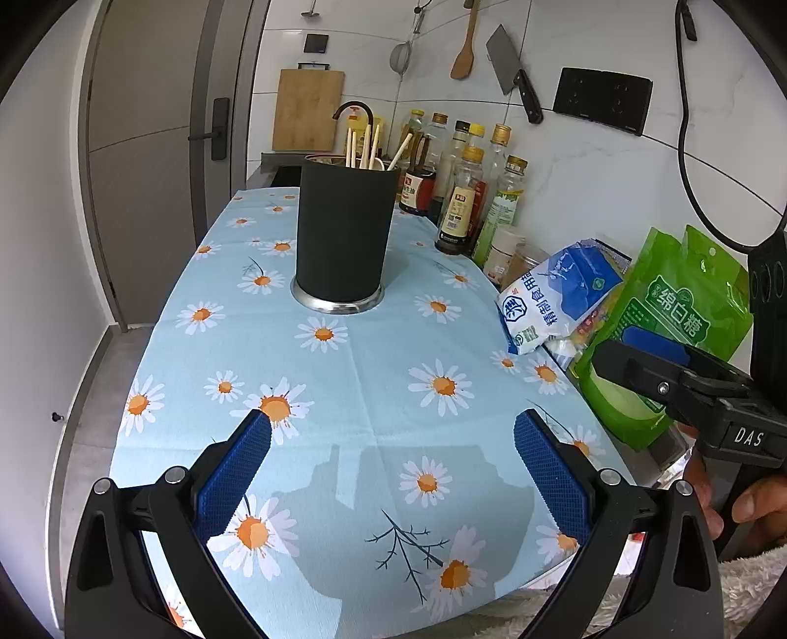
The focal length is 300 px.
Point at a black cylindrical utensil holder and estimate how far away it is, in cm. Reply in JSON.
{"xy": [342, 236], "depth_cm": 29.6}
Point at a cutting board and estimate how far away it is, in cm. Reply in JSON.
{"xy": [308, 111], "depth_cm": 94.4}
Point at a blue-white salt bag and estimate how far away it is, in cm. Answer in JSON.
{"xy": [556, 295], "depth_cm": 34.6}
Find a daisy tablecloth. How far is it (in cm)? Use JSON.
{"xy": [374, 374], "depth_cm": 28.3}
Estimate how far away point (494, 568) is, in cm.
15.4
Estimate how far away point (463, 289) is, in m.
0.44
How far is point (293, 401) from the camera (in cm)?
24.1
